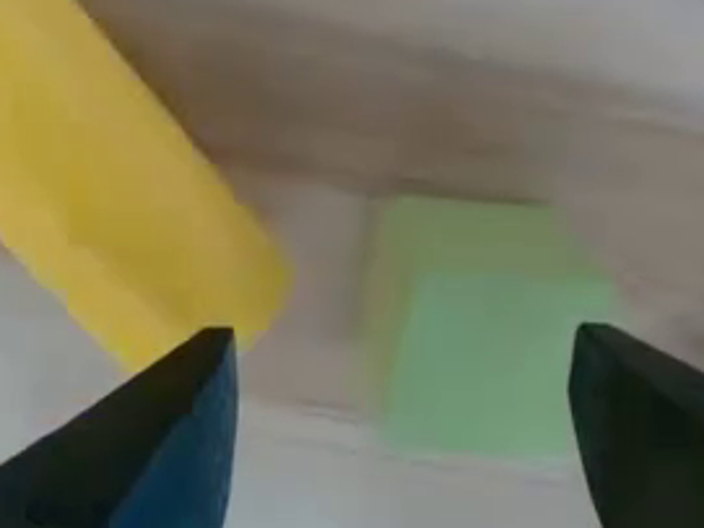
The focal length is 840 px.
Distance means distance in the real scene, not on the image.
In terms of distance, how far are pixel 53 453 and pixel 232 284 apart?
0.161 feet

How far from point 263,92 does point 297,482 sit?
0.08m

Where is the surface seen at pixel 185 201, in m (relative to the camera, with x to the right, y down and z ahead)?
(-0.022, -0.008, 0.112)

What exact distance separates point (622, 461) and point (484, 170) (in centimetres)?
6.0

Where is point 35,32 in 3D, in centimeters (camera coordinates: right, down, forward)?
(-3.9, -2.8, 10.0)

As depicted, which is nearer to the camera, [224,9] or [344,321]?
[224,9]

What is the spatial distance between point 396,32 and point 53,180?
56 mm

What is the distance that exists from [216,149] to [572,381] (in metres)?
0.06

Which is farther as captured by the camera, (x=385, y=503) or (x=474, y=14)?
(x=385, y=503)

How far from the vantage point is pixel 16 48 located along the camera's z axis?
0.10 metres

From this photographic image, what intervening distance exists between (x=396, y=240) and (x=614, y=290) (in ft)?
0.15

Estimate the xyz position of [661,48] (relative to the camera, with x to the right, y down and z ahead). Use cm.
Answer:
(4.9, -3.4, 13.3)

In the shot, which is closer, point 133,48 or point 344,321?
point 133,48

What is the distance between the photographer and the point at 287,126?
13.2cm

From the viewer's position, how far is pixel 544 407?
0.13 m

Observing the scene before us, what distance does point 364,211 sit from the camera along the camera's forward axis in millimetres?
140

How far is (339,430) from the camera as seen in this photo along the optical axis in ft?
0.52

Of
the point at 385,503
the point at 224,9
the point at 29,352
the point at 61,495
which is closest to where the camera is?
the point at 61,495

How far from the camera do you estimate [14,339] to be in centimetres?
14.4

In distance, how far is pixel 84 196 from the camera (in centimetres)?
10.8

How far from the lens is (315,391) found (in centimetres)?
15.4

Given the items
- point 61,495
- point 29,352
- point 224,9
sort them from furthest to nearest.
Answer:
1. point 29,352
2. point 224,9
3. point 61,495

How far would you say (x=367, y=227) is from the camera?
0.464ft
